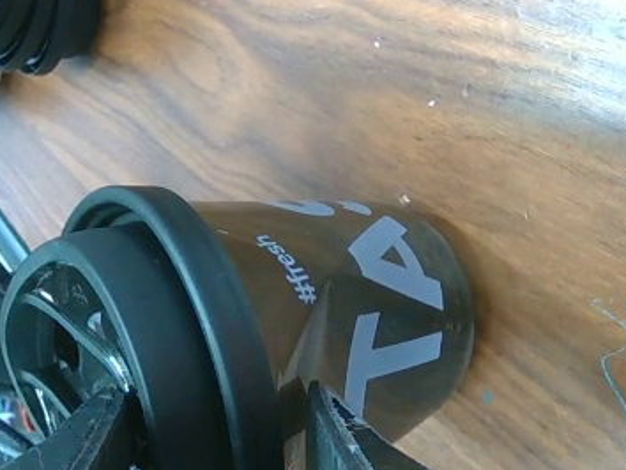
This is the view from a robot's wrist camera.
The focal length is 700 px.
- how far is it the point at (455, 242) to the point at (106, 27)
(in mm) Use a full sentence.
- The actual distance between the point at (455, 242) and the point at (106, 27) is close to 219 millimeters.
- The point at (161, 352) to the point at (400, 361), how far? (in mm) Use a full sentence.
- The distance from the point at (161, 352) to the point at (400, 361) is 67 millimeters.
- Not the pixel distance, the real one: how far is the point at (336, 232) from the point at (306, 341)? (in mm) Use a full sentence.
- The distance separating the point at (336, 232) and the point at (306, 341) is roughly 35 millimeters.
